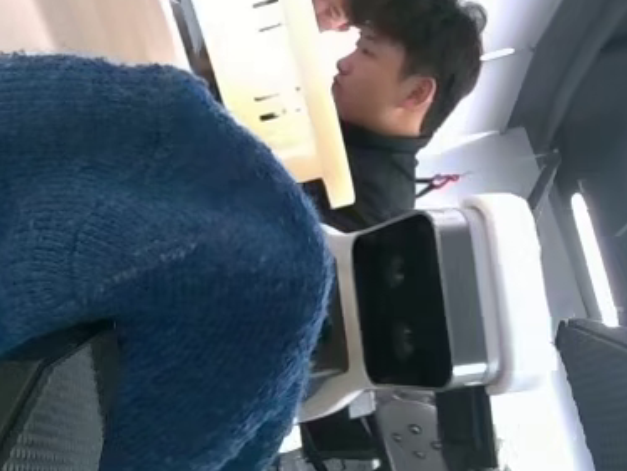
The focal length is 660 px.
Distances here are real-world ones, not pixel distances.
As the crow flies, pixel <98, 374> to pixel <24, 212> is 2.8 cm.
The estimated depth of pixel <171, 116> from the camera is 10.0 cm.
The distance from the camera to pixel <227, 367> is 10.5 cm.
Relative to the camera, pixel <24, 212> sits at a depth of 9.8 cm.
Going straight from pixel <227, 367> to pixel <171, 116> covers 4.0 cm.
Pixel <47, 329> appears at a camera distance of 9.4 cm.
